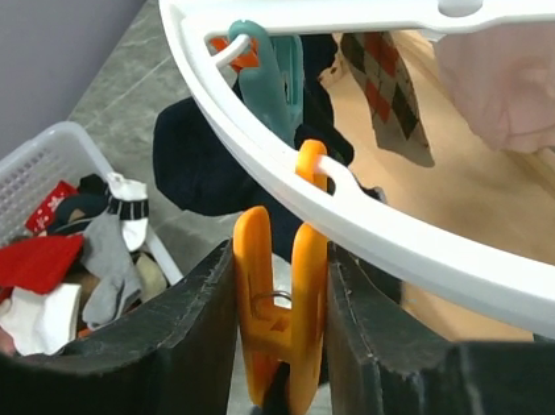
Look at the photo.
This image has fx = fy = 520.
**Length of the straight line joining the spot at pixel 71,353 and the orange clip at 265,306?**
My estimate is 7.0 cm.

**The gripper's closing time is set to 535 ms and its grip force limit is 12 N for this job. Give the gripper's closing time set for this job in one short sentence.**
The gripper's closing time is set to 535 ms.

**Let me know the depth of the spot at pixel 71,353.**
It's about 7.3 cm away.

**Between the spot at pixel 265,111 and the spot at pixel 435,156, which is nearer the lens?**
The spot at pixel 265,111 is closer.

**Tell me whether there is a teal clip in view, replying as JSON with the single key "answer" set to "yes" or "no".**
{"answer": "yes"}

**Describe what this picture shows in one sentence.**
A dark gripper reaches toward an orange clip on a white plastic hanging frame with socks and other fabric items hanging from it, while a white basket of socks sits on the grey floor to the left.

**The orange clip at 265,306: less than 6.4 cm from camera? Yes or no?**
No.

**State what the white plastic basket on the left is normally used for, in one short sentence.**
It is normally used for holding or carrying laundry and other small items.

